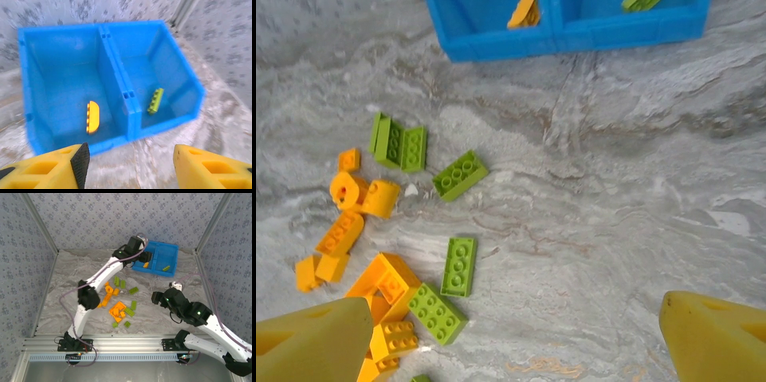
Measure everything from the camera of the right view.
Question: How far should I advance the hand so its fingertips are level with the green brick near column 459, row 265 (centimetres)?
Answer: 21.2

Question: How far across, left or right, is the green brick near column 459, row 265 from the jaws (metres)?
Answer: left: 0.059

